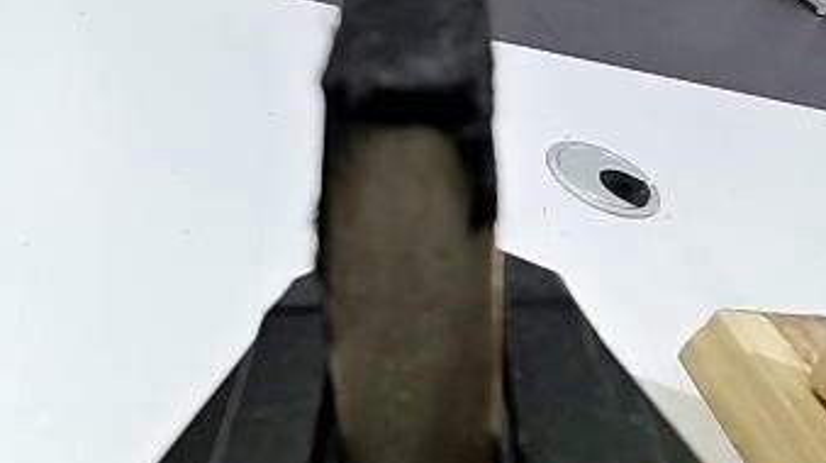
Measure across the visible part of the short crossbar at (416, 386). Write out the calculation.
Real size ~ 1.4 cm
Opposite edges: (332, 386), (500, 386)
Apparent size = 500 - 332 = 168 px
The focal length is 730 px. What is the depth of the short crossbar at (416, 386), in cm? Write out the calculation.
Depth = focal length * real size / apparent size = 730 * 1.4 / 168 = 6.1 cm
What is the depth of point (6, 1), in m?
0.309
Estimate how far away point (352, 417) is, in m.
0.061
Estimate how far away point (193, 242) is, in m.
0.238
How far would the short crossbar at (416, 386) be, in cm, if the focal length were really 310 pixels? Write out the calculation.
Depth = focal length * real size / apparent size = 310 * 1.4 / 168 = 2.6 cm
